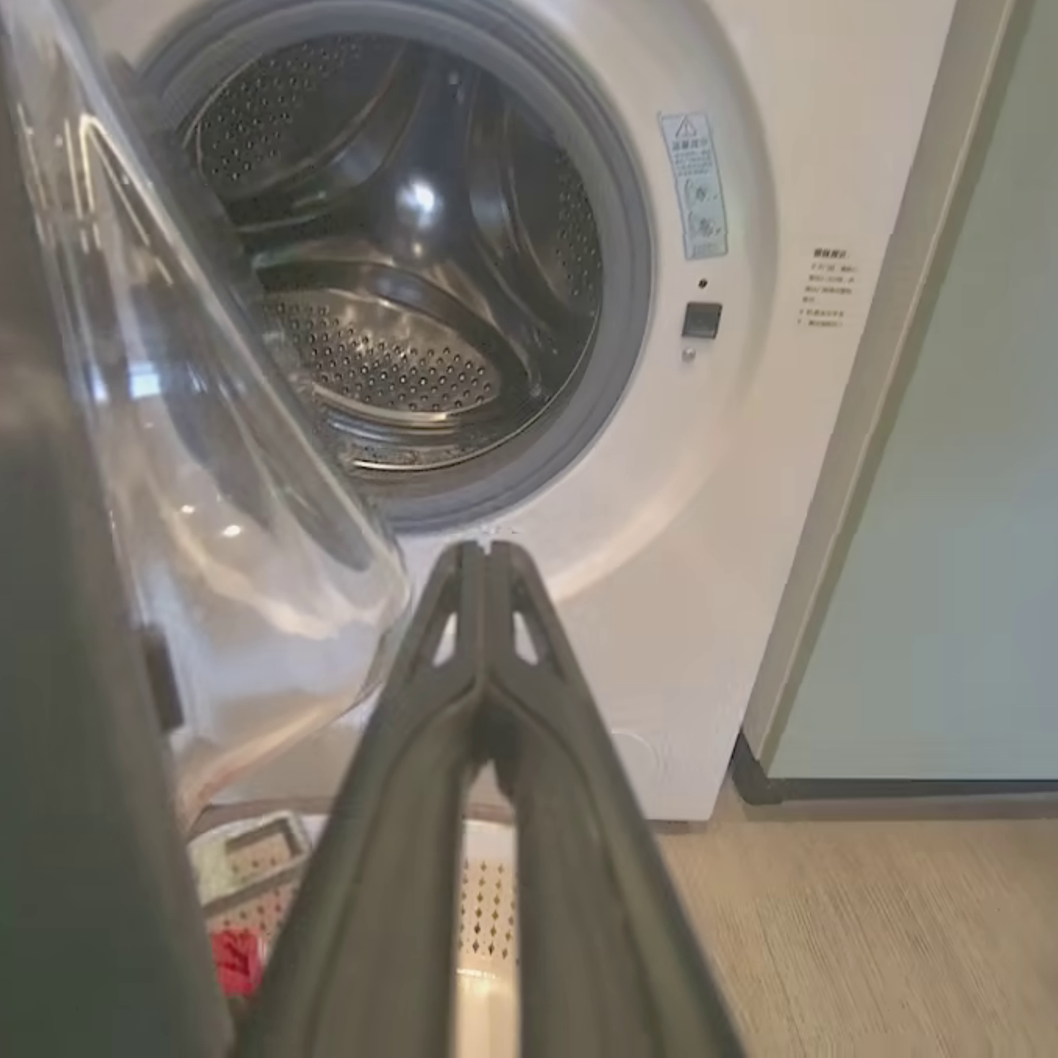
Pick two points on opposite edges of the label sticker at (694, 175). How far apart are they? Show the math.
Real span ~ 7.9 cm
Edges: (683, 115), (710, 256)
Span in the image = sqrt((710 - 683)**2 + (256 - 115)**2) = 144 px
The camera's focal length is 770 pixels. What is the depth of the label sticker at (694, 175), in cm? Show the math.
Distance = focal length * real span / span in the image = 770 * 7.9 / 144 = 42.2 cm
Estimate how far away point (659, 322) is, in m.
0.472
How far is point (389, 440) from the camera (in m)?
0.504
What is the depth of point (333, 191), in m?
0.427
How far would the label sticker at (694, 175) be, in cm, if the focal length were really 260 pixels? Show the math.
Distance = focal length * real span / span in the image = 260 * 7.9 / 144 = 14.3 cm
